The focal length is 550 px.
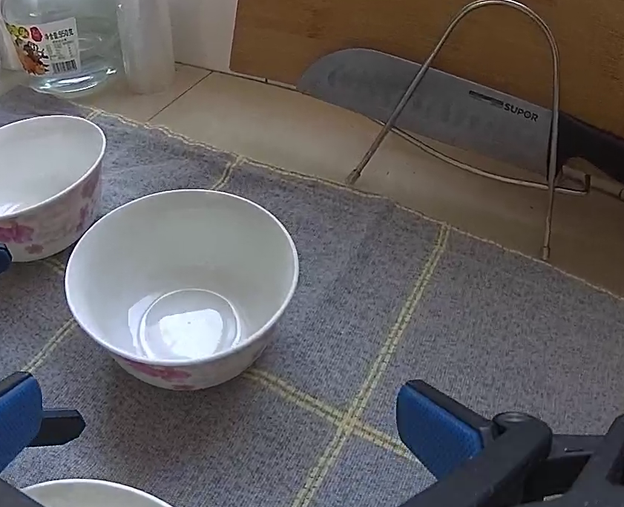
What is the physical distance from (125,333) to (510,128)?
0.261m

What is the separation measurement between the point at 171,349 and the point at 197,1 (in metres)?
0.340

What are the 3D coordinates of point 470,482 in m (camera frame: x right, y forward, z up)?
(0.023, 0.072, -0.032)

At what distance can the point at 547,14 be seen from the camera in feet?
1.001

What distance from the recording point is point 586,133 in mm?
311

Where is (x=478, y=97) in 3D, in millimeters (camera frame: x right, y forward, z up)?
(108, 331, 97)

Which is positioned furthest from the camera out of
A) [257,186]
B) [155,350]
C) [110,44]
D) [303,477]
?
[110,44]

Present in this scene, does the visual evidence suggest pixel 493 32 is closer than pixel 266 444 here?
No

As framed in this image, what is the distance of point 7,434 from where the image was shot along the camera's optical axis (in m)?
0.102

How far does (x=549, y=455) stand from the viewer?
8.2 cm

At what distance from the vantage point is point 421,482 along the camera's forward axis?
9.34 inches

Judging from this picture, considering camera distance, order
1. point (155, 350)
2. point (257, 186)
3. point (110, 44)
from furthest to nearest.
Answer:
point (110, 44) → point (257, 186) → point (155, 350)

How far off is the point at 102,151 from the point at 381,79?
0.183 meters

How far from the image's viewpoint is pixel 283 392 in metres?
0.266

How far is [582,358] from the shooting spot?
294 millimetres

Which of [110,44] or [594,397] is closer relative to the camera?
[594,397]

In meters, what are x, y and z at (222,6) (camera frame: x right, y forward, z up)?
(-0.074, 0.456, 0.221)

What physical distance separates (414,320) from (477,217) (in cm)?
10.8

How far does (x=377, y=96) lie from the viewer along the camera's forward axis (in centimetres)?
35.9

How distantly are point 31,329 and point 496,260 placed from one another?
0.935 ft

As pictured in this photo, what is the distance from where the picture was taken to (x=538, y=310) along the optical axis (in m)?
0.317

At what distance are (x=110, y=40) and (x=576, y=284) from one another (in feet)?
1.415

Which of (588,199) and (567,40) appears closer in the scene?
(567,40)
